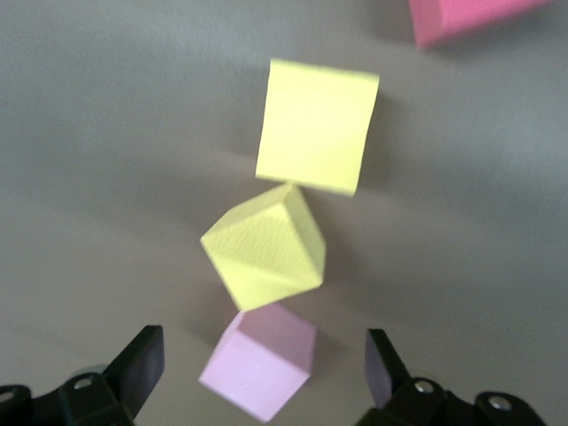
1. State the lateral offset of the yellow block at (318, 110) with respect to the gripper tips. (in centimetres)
The arm's lateral step to align the jaws with the yellow block at (318, 110) is 2.8 centimeters to the right.
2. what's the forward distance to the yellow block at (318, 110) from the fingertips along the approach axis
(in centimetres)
To be level with the yellow block at (318, 110), the gripper must still advance 3.6 centimeters.
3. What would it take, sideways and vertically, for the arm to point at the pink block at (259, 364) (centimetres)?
For the TCP to aim directly at the pink block at (259, 364), the required in-plane correction is 1.0 centimeters to the left and 5.2 centimeters down.
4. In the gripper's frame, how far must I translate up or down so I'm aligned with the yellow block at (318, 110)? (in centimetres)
The up/down move of the end effector in its own frame that lines it up with the yellow block at (318, 110) is 11.8 centimeters up.
